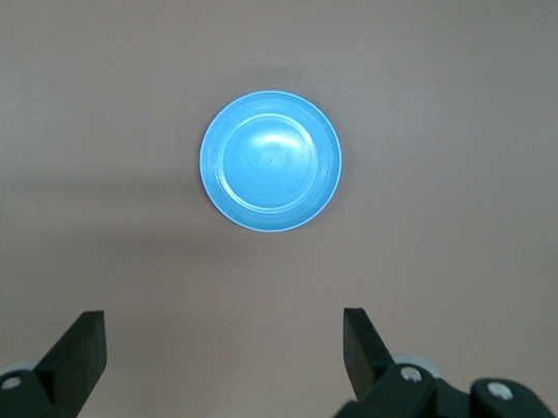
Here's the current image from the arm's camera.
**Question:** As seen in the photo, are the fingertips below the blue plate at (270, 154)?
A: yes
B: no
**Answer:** A

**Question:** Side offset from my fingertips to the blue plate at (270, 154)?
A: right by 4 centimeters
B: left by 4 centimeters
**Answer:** A

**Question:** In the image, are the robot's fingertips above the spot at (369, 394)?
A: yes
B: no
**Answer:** A

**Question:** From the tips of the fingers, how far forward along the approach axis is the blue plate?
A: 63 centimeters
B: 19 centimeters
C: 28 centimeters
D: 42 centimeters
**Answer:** D

